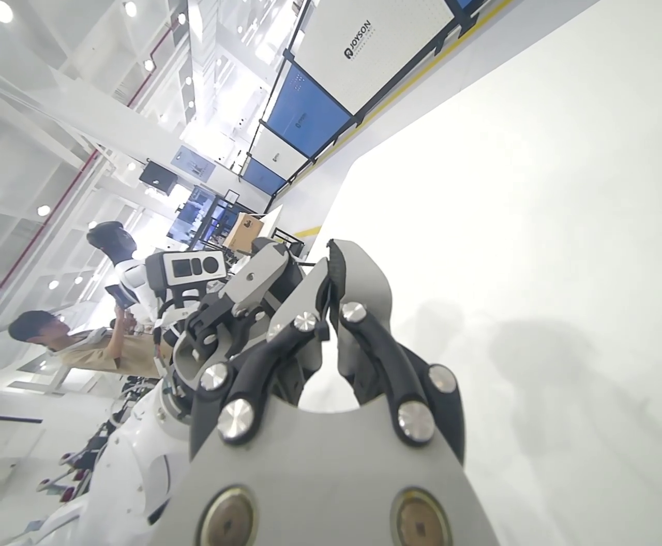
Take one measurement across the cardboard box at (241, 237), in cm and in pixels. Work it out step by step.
Actual span: about 27.7 cm
Opposite edges: (235, 250), (252, 216)
Span in the image = sqrt((252 - 235)^2 + (250 - 216)^2) = 38 px
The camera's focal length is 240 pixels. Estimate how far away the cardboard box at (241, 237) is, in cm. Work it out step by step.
Depth = focal length * actual span / span in the image = 240 * 27.7 / 38 = 174.9 cm
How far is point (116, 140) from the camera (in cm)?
427.2
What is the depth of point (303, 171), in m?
4.16
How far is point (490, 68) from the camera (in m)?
1.32
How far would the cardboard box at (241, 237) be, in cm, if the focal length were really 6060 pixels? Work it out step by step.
Depth = focal length * actual span / span in the image = 6060 * 27.7 / 38 = 4417.4 cm
